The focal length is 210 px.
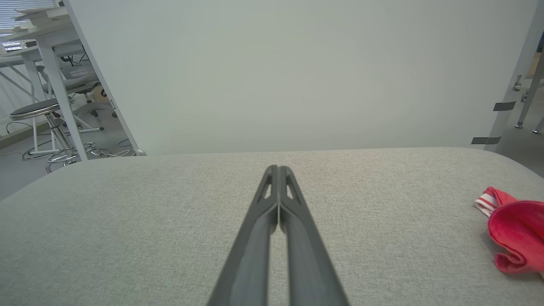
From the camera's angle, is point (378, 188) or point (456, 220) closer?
point (456, 220)

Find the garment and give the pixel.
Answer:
[516, 235]

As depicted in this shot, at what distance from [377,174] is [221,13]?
0.53 metres

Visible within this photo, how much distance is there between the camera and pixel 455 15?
41.5 centimetres

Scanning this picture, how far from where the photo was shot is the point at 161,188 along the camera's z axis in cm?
36.9

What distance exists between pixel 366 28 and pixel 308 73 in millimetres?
163

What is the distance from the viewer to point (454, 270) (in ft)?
0.63

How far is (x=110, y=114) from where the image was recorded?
2.64 metres

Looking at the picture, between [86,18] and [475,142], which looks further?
[86,18]

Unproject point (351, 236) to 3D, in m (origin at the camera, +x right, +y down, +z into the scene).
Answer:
(0.093, 0.097, 0.239)

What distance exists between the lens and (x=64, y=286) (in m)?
0.23

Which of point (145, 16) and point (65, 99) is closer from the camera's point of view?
point (145, 16)

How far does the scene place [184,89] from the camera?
0.67m

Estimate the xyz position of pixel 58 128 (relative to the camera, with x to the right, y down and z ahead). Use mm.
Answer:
(-1393, -149, 1306)

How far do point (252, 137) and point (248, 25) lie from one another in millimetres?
325

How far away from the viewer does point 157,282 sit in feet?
0.71

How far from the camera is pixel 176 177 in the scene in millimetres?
397

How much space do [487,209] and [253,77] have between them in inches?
21.63
